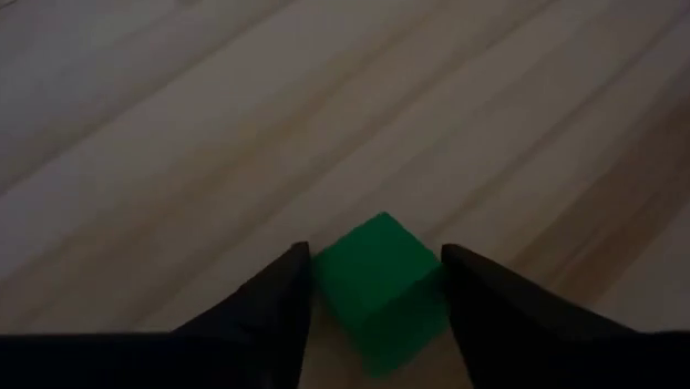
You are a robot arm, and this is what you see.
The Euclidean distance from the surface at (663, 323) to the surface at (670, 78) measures 75mm.
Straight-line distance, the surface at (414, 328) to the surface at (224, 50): 93mm.
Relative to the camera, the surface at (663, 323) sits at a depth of 97mm.
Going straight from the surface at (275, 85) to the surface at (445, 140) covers 51mm.
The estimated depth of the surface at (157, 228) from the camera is 93mm.
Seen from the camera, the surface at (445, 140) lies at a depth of 103mm.
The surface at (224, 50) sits 103mm from the camera.
